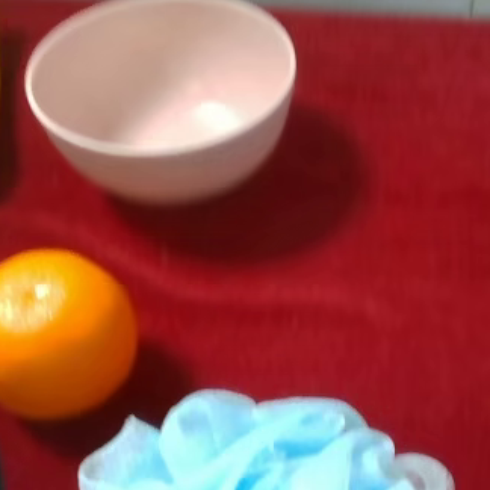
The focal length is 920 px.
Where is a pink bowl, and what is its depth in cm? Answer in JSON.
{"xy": [164, 161], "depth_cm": 47.1}
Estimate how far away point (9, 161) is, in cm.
57.0
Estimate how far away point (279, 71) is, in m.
0.540
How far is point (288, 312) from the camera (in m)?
0.483
